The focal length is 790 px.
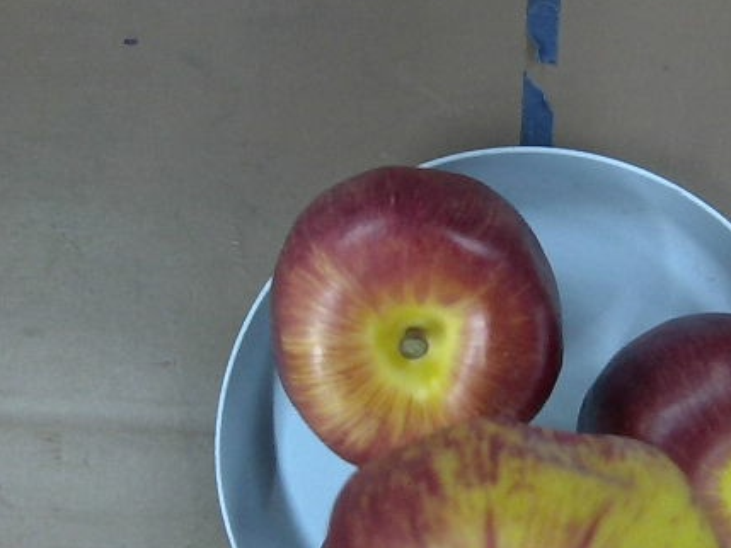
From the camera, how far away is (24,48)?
254 millimetres

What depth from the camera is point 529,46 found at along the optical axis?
0.234 meters

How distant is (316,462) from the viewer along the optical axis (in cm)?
24.4

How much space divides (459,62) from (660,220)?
7.6 cm

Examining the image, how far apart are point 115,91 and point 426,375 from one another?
0.464ft

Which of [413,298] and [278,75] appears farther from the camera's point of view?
[278,75]

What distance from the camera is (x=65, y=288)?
0.259 metres

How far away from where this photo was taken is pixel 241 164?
24.9 centimetres

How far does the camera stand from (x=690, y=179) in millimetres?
231

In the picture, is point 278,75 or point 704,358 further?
point 278,75

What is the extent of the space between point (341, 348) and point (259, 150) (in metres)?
0.092

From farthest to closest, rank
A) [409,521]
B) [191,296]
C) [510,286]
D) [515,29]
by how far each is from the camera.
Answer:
[191,296], [515,29], [510,286], [409,521]

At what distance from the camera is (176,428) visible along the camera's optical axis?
10.20 inches

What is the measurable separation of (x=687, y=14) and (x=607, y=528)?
0.583ft

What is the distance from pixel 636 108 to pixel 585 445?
14.4 centimetres

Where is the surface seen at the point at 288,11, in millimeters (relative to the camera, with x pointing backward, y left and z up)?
(-243, 23, 79)

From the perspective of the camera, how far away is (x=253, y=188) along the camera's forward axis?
9.80 inches

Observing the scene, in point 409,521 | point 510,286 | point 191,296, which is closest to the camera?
point 409,521

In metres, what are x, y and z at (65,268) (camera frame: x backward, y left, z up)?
(-0.259, 0.094, 0.002)

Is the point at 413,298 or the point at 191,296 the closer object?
the point at 413,298

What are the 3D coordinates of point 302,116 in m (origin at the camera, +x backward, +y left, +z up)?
(-0.245, 0.019, 0.048)

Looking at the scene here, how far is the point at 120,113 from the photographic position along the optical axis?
0.827ft

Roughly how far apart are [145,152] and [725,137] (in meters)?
0.177
